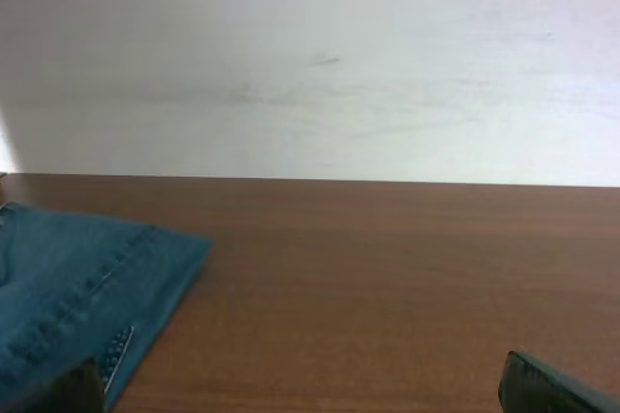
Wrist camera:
finger-to-jeans @ x=53, y=292 gap:
11.8 inches
